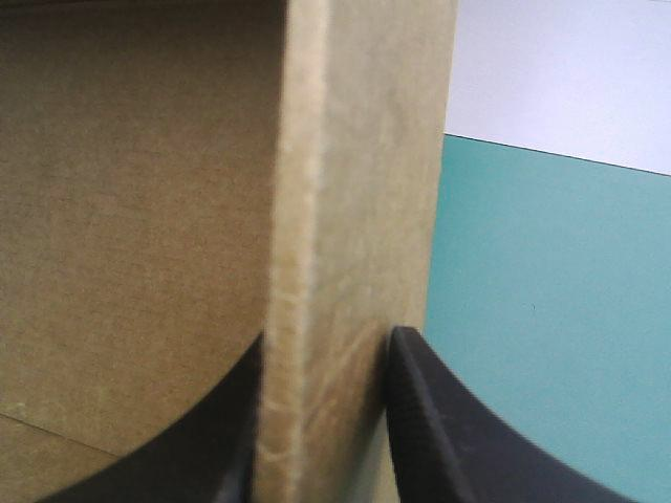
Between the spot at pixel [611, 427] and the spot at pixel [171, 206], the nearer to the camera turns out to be the spot at pixel [171, 206].
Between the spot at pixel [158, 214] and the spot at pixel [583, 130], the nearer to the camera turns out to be the spot at pixel [158, 214].
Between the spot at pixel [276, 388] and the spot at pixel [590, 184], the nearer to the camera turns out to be the spot at pixel [276, 388].
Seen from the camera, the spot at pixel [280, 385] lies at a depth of 7.1 cm.
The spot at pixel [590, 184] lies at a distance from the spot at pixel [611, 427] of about 28.1 cm.
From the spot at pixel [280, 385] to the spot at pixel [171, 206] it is 13.7 cm.
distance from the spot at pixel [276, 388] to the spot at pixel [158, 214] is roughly 14.0 cm
